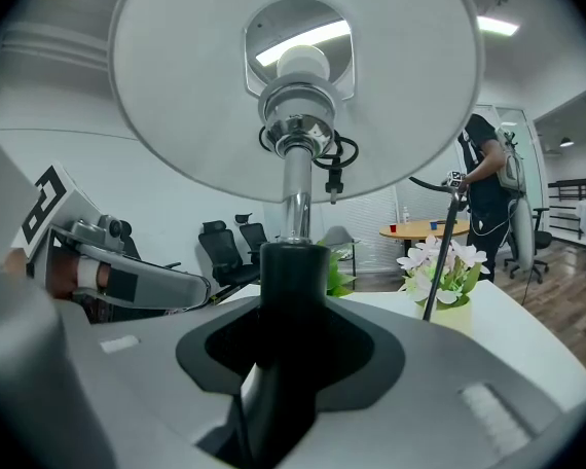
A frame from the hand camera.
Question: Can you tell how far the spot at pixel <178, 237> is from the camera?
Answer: 158.3 cm

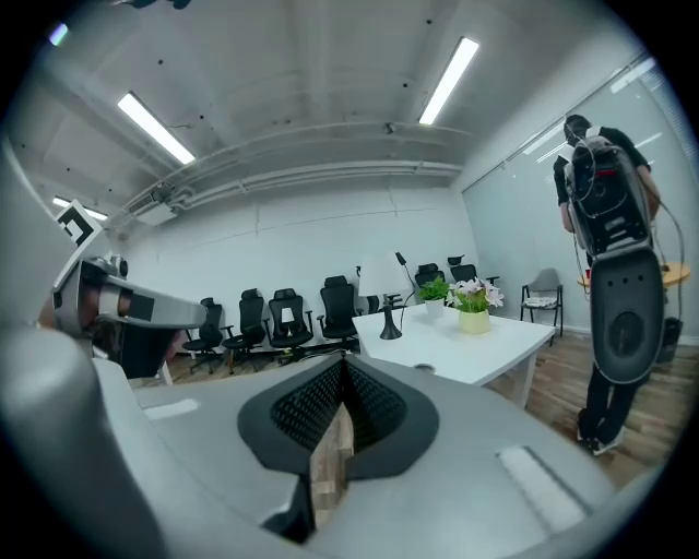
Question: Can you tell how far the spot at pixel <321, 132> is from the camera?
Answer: 200.2 cm

